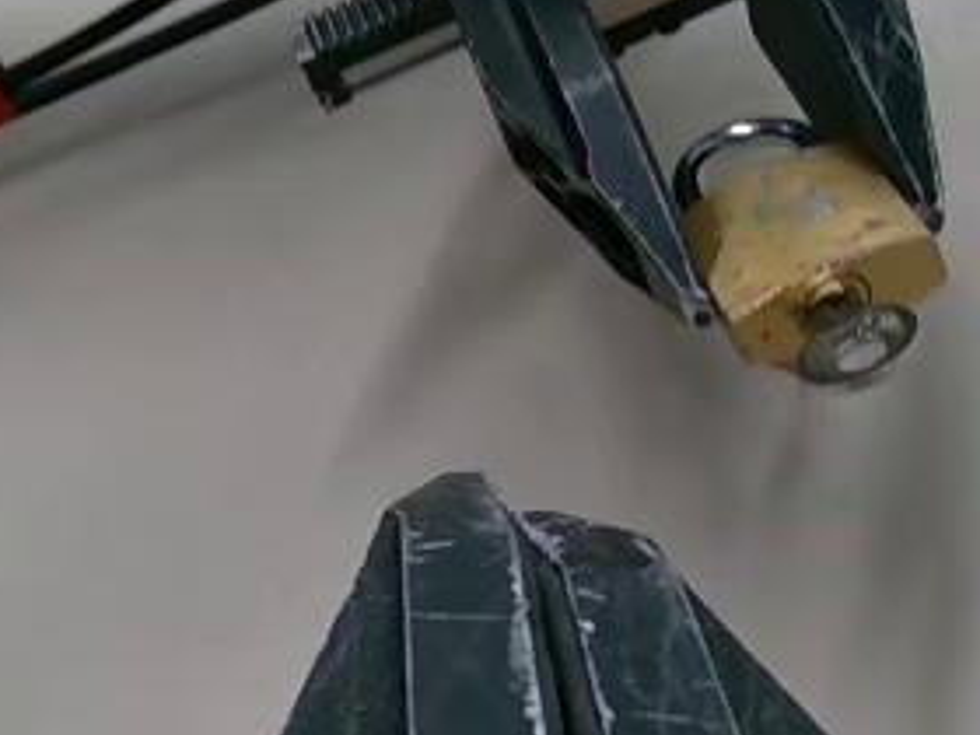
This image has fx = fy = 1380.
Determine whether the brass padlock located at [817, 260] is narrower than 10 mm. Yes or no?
no
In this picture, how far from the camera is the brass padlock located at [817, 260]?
6.0 in
